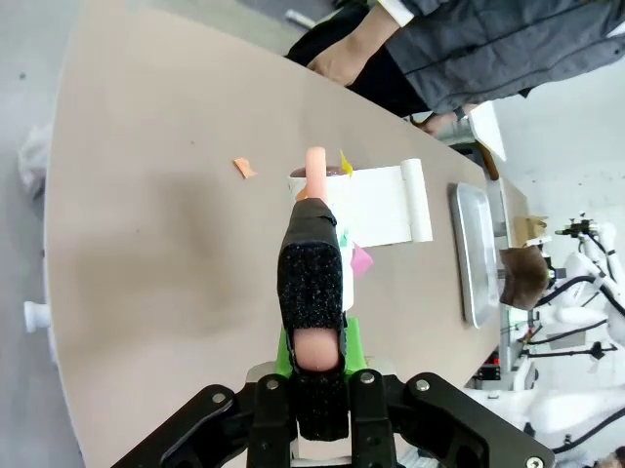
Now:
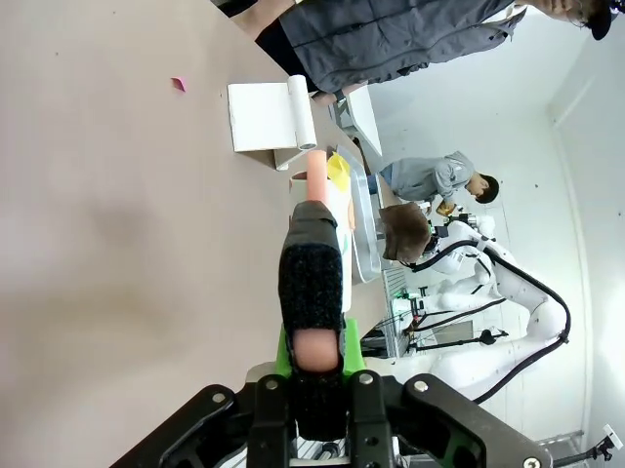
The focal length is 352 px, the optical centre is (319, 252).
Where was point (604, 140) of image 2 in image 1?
out of view
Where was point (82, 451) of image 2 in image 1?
out of view
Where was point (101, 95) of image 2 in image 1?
[196, 246]
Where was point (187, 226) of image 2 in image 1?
hidden
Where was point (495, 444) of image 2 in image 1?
on the gripper
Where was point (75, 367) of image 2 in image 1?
out of view
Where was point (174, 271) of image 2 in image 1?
hidden
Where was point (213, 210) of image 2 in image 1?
hidden
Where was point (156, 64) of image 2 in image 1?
[251, 177]
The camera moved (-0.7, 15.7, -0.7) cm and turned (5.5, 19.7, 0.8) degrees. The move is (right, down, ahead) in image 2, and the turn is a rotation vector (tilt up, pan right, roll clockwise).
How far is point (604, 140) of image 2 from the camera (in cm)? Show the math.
Match in image 1: out of view, so can't triangulate
Depth ≈ 233.0 cm
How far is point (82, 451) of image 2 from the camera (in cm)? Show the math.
Match in image 1: out of view, so can't triangulate
Depth ≈ 17.8 cm
